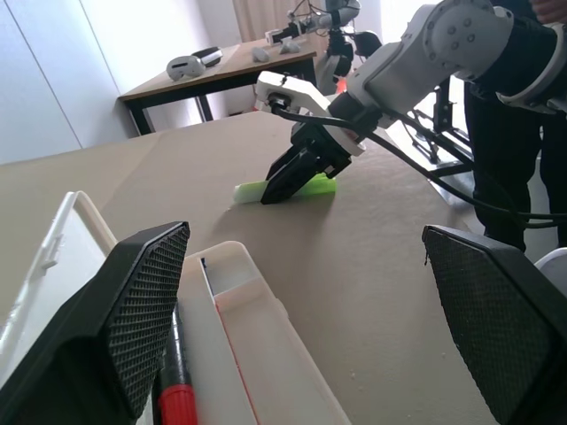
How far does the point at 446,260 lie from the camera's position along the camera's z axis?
9.0 centimetres

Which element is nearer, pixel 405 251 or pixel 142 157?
pixel 405 251

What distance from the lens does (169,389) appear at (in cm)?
18.9

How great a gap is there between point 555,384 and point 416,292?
18.6cm

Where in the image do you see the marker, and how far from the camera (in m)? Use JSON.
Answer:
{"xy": [314, 185], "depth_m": 0.387}

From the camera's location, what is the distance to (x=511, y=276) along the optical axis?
0.066 m

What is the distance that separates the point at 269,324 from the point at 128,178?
42.5 cm

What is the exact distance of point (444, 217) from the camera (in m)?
0.303

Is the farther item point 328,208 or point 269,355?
point 328,208

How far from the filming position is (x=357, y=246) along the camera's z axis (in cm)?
29.3

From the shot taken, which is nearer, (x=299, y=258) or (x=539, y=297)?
(x=539, y=297)

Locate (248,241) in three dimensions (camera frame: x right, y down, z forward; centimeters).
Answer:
(-3.3, 2.7, 32.7)

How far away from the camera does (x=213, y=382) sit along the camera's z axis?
20.1 cm

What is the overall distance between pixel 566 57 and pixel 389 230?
182 mm

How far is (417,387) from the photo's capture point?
0.590 feet

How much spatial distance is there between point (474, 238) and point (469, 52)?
24.3 cm

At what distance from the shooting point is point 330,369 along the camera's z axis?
19.6 centimetres

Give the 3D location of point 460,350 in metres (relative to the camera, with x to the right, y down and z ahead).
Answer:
(0.042, 0.033, 0.082)
